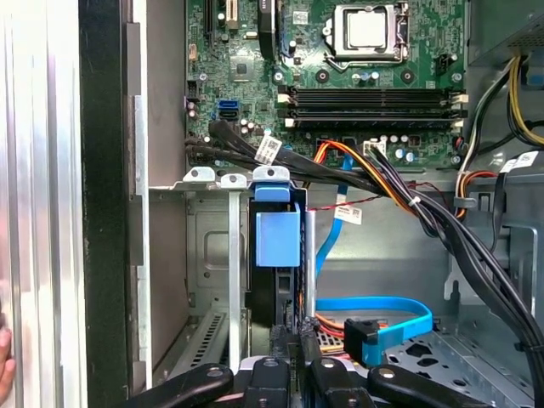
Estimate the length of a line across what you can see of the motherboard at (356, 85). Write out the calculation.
Real size ≈ 24.1 cm
Opposite edges: (187, 85), (463, 85)
Apparent size = 463 − 187 = 276 px
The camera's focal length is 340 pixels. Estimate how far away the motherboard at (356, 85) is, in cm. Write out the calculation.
Depth = focal length × real size ÷ apparent size = 340 × 24.1 ÷ 276 = 29.7 cm
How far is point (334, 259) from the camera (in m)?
0.320
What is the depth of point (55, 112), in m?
0.318
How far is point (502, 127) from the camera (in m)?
0.302
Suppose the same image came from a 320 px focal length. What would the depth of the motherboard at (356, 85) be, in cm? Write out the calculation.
Depth = focal length × real size ÷ apparent size = 320 × 24.1 ÷ 276 = 27.9 cm
